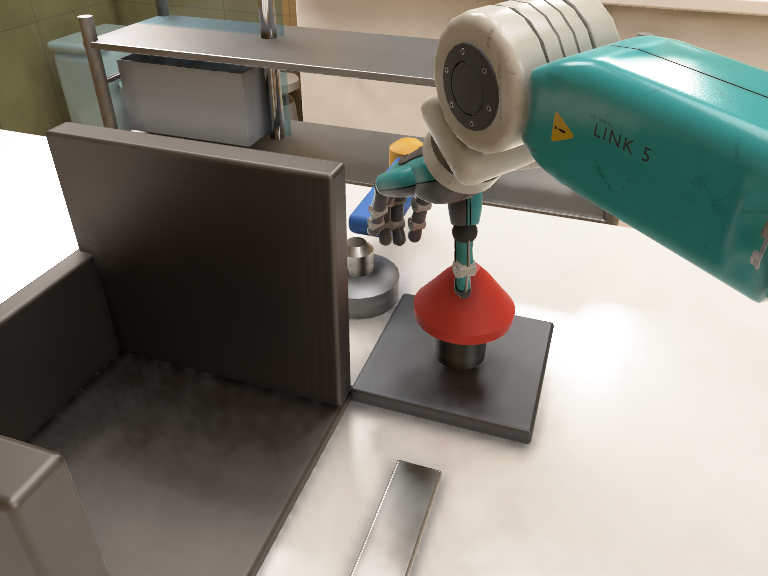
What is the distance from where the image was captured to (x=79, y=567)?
7.58 inches

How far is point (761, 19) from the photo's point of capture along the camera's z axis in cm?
171.7

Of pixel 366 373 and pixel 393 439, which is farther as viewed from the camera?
pixel 366 373

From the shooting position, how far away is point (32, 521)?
6.70 inches

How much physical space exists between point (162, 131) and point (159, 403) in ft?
2.97

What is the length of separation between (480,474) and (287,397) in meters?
0.13

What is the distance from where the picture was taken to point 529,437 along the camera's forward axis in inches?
15.73

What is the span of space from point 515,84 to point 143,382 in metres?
0.32

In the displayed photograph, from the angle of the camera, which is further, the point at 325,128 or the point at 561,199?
the point at 325,128

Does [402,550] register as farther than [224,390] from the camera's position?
No

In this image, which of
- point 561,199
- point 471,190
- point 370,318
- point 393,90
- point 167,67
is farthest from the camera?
point 393,90

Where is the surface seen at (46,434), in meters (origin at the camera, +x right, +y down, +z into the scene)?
(-0.206, 0.090, 0.397)

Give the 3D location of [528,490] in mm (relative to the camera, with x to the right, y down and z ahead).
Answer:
(84, 117, 376)

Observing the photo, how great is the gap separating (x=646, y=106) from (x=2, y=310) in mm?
344

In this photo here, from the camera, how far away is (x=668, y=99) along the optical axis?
199 mm

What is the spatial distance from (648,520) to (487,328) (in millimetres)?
140

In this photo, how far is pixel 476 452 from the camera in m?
0.40

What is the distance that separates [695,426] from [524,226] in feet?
0.89

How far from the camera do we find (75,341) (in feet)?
1.36

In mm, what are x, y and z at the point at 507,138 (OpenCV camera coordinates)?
(50, -60, 261)

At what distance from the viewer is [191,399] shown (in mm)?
424

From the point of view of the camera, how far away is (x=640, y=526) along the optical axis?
357mm

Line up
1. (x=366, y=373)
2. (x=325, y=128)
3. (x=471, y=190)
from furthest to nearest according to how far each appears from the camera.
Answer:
1. (x=325, y=128)
2. (x=366, y=373)
3. (x=471, y=190)
